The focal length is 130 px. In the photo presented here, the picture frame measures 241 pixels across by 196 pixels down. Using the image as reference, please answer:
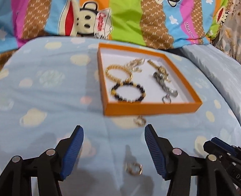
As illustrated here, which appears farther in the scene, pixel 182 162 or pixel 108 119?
pixel 108 119

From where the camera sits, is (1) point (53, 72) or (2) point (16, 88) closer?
(2) point (16, 88)

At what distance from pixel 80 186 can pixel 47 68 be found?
23.1cm

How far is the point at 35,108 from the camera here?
16.7cm

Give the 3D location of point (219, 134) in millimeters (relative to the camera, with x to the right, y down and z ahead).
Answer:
(234, 87, 225)

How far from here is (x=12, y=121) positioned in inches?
5.48

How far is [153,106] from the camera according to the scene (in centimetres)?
19.6

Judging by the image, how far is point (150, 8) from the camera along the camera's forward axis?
476mm

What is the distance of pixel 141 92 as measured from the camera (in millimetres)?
251

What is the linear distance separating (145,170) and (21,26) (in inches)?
23.49

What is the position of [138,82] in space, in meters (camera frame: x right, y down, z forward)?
(0.039, -0.033, 0.274)

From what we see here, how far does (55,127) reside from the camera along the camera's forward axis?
16.0 centimetres

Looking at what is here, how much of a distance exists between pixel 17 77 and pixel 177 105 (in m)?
0.317

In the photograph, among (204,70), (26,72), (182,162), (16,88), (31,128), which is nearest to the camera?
(182,162)

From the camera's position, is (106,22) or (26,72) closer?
(26,72)

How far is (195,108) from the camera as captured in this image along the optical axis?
0.240 meters

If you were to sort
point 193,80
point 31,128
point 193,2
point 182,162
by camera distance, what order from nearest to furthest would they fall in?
point 182,162
point 31,128
point 193,80
point 193,2

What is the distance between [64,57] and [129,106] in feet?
0.675

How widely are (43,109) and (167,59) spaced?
343 millimetres

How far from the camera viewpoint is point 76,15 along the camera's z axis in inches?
14.58

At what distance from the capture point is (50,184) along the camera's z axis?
0.152ft

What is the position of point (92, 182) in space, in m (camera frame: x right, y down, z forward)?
(-0.031, 0.100, 0.125)

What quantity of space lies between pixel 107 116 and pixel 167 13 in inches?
24.68
